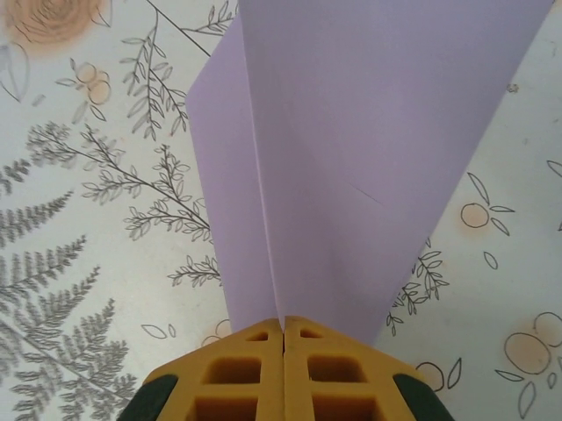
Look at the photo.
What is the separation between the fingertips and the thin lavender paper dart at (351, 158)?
Something like 61 millimeters.

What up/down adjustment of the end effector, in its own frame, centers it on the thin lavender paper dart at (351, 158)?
Shift 36 millimeters up.

